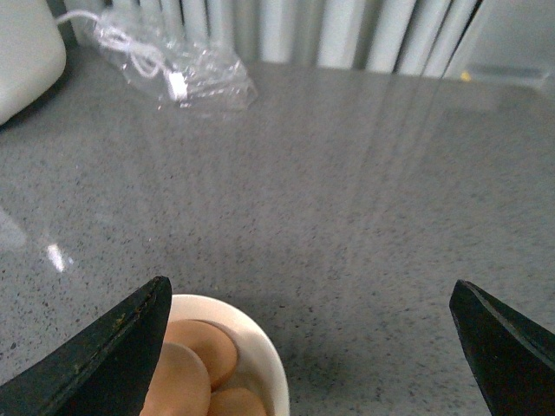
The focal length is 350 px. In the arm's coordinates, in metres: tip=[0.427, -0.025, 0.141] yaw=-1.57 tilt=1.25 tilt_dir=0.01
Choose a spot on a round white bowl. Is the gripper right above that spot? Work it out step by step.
Round white bowl: pixel (258, 373)
Going straight down, the gripper lands at: (296, 401)
Error right in the image: about -0.020 m
Error up in the image: about 0.006 m
Image right, in the arm's axes = (cos(yaw), sin(yaw)) = (cos(-1.57), sin(-1.57)) = (0.001, -1.000)
Image up, in the arm's axes = (-sin(yaw), cos(yaw)) = (1.000, 0.001)
Move = error right * image right + error up * image up = -0.020 * (0.001, -1.000) + 0.006 * (1.000, 0.001) = (0.006, 0.020) m
Goal = tip + move = (0.427, -0.025) + (0.006, 0.020) = (0.433, -0.005) m
Distance to move = sqrt(0.006^2 + 0.020^2) = 0.021 m
Lined up (within 0.02 m)? 0.021 >= 0.02, so no
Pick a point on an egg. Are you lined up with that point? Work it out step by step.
Egg: pixel (206, 340)
Going straight down, the gripper lands at: (296, 401)
Error right in the image: about -0.046 m
Error up in the image: about 0.018 m
Image right, in the arm's axes = (cos(yaw), sin(yaw)) = (cos(-1.57), sin(-1.57)) = (0.001, -1.000)
Image up, in the arm's axes = (-sin(yaw), cos(yaw)) = (1.000, 0.001)
Move = error right * image right + error up * image up = -0.046 * (0.001, -1.000) + 0.018 * (1.000, 0.001) = (0.018, 0.046) m
Goal = tip + move = (0.427, -0.025) + (0.018, 0.046) = (0.445, 0.021) m
Distance to move = sqrt(0.018^2 + 0.046^2) = 0.049 m
Lined up (within 0.02 m)? 0.049 >= 0.02, so no
